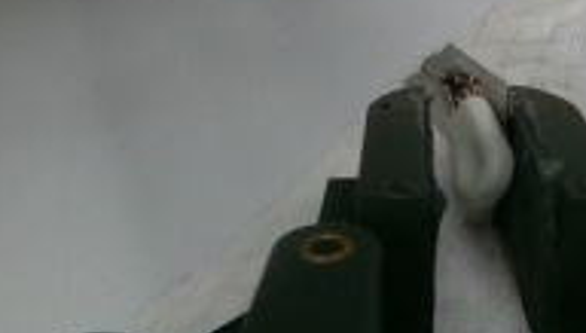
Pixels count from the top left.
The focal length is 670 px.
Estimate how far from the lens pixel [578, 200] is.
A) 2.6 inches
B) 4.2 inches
A) 2.6 inches
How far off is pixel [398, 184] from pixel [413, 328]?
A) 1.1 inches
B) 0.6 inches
B) 0.6 inches
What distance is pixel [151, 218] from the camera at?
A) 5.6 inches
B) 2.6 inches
A) 5.6 inches
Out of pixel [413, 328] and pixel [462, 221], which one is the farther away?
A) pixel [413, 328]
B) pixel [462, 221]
B) pixel [462, 221]
